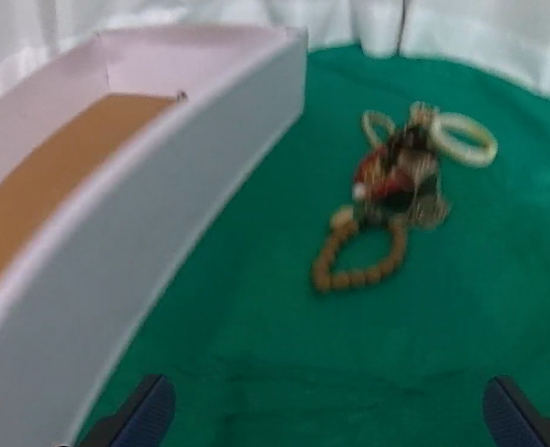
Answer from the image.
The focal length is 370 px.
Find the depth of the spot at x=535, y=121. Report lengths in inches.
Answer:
approx. 15.9 inches
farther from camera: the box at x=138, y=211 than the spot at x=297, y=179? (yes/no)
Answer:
no
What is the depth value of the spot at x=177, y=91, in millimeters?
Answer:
approx. 442 millimeters
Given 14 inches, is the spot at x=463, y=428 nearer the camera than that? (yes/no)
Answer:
yes
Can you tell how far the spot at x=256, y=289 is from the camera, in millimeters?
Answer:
approx. 247 millimeters
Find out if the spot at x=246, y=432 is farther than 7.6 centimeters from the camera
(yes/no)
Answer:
yes
